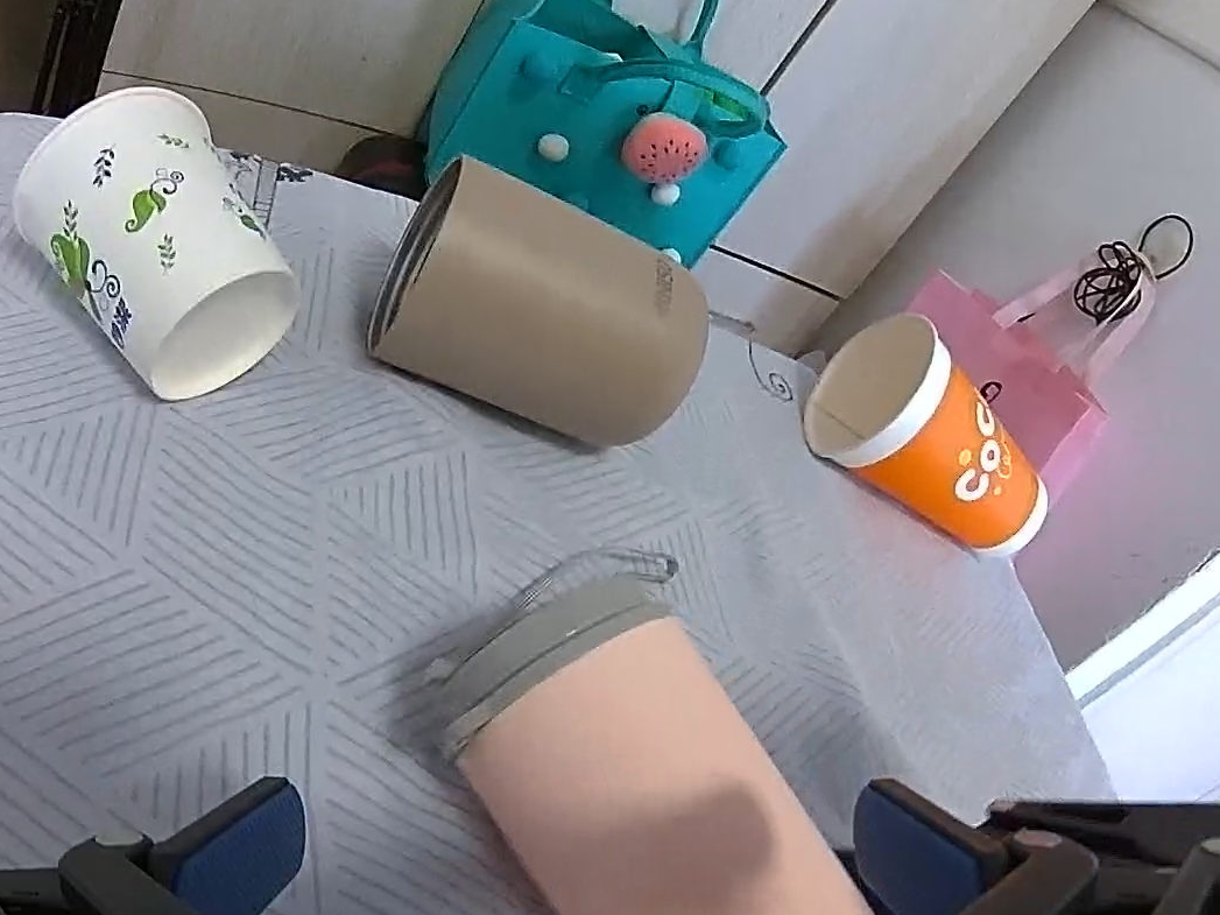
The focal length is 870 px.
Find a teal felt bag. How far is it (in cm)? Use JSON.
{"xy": [604, 113], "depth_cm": 66.4}
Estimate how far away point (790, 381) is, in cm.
46.1
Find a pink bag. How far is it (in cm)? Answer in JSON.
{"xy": [1037, 392], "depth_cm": 84.5}
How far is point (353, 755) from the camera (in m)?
0.197
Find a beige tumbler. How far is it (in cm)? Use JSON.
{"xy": [597, 739], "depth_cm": 17.2}
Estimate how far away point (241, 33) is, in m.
0.674
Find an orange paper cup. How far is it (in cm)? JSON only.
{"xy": [895, 413], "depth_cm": 38.2}
